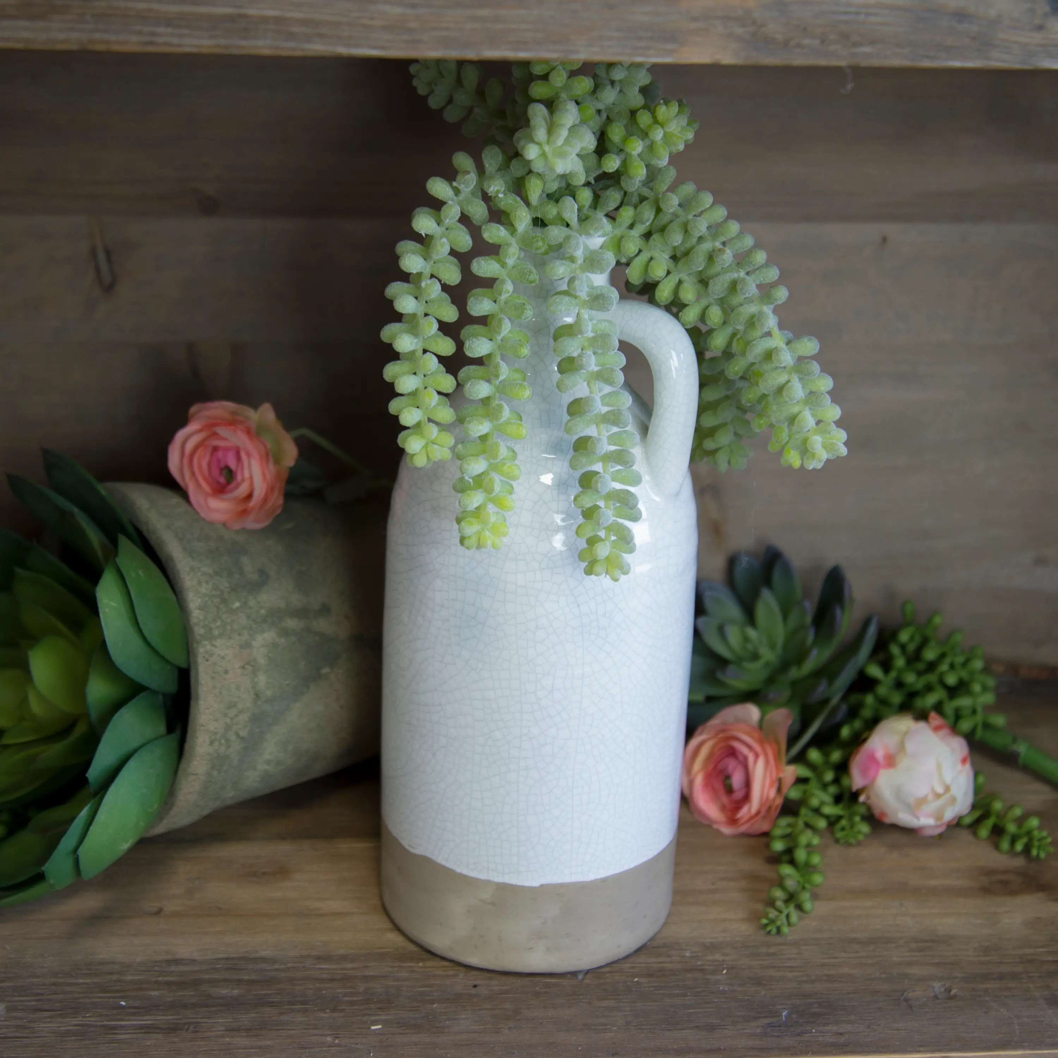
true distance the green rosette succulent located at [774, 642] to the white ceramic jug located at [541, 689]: 0.182 m
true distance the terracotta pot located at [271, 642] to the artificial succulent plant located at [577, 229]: 0.212 m
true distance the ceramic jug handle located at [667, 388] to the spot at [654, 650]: 0.097 m
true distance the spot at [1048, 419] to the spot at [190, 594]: 0.401 m
